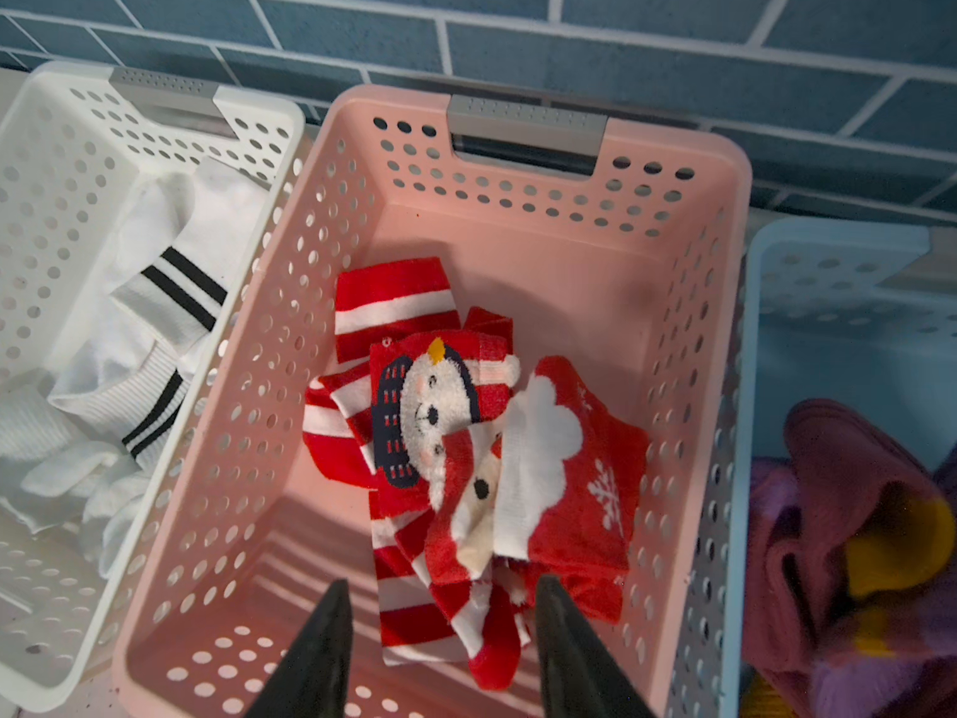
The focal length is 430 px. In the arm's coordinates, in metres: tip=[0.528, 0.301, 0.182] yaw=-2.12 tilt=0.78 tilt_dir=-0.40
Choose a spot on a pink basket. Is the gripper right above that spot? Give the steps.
Pink basket: at (575, 269)
Spot straight below the gripper: (463, 550)
Gap right in the picture ~ 0.070 m
Gap up in the picture ~ 0.153 m
Picture right, in the arm's axes = (cos(yaw), sin(yaw)) = (cos(-2.12), sin(-2.12)) = (-0.522, -0.853)
Picture up, in the arm's axes = (-sin(yaw), cos(yaw)) = (0.853, -0.522)
Move = gap right * picture right + gap up * picture up = 0.070 * (-0.522, -0.853) + 0.153 * (0.853, -0.522) = (0.094, -0.140) m
Goal = tip + move = (0.528, 0.301) + (0.094, -0.140) = (0.622, 0.161) m
Distance to move = sqrt(0.094**2 + (-0.140)**2) = 0.169 m
Lined up (within 0.02 m)? 0.169 >= 0.02, so no
